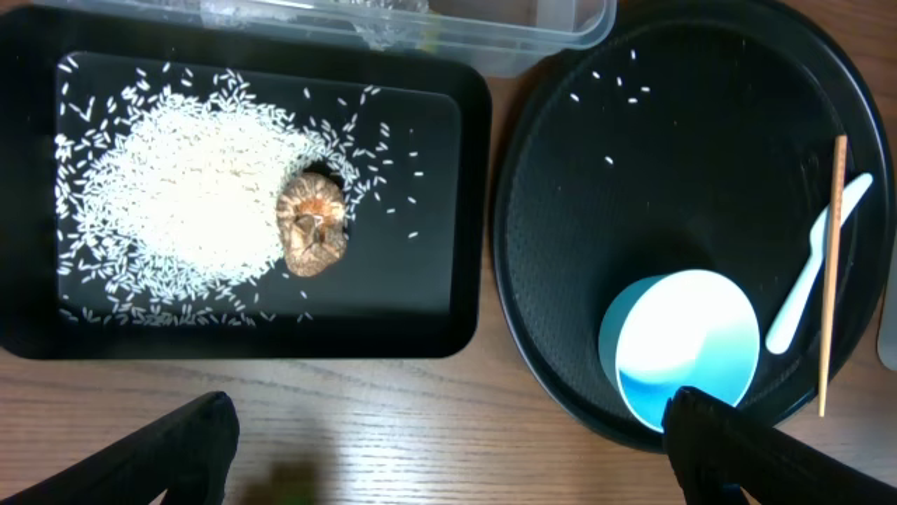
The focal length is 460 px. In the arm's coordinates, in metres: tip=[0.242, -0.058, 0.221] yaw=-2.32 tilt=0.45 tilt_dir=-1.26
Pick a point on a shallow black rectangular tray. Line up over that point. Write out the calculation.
Shallow black rectangular tray: at (394, 303)
Going straight down, the gripper lands at: (374, 278)
Gap right in the image ≈ 0.014 m
Gap up in the image ≈ -0.017 m
Image right, in the arm's axes = (cos(yaw), sin(yaw)) = (cos(-2.32), sin(-2.32)) = (-0.681, -0.732)
Image up, in the arm's axes = (-sin(yaw), cos(yaw)) = (0.732, -0.681)
Move = gap right × image right + gap up × image up = 0.014 × (-0.681, -0.732) + (-0.017) × (0.732, -0.681) = (-0.022, 0.001) m
New position = tip + move = (0.242, -0.058) + (-0.022, 0.001) = (0.220, -0.057) m
Length of the move = √((-0.022)² + 0.001²) = 0.022 m
Already lined up (within 0.02 m)? 0.022 ≥ 0.02, so no
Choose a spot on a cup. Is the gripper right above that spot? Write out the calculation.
Cup: at (680, 331)
Going straight down, the gripper lands at: (374, 278)
Gap right in the image ≈ 0.240 m
Gap up in the image ≈ -0.045 m
Image right, in the arm's axes = (cos(yaw), sin(yaw)) = (cos(-2.32), sin(-2.32)) = (-0.681, -0.732)
Image up, in the arm's axes = (-sin(yaw), cos(yaw)) = (0.732, -0.681)
Move = gap right × image right + gap up × image up = 0.240 × (-0.681, -0.732) + (-0.045) × (0.732, -0.681) = (-0.196, -0.145) m
New position = tip + move = (0.242, -0.058) + (-0.196, -0.145) = (0.046, -0.203) m
Length of the move = √((-0.196)² + (-0.145)²) = 0.244 m
Lined up (within 0.02 m)? 0.244 ≥ 0.02, so no
